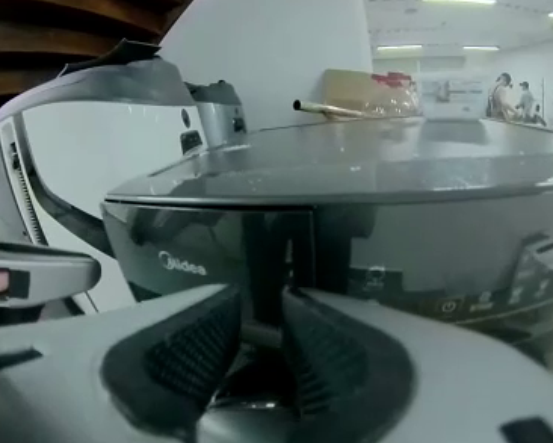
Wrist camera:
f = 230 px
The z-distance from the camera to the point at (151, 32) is one hundred six centimetres.
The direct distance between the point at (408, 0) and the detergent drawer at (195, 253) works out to four hundred twenty-nine centimetres.
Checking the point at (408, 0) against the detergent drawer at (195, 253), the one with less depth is the detergent drawer at (195, 253).
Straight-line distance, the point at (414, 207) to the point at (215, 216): eleven centimetres.
